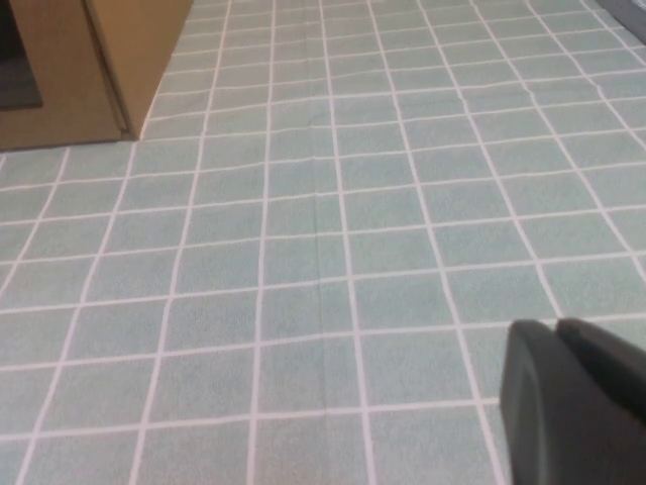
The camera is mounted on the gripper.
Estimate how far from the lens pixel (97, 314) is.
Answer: It's roughly 31.6 cm from the lens.
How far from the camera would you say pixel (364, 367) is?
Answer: 27.3 cm or so.
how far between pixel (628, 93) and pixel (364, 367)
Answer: ~30.3 cm
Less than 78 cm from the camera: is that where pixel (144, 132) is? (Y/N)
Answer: Y
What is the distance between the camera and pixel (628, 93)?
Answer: About 43.4 cm from the camera.
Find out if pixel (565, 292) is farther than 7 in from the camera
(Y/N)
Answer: Y
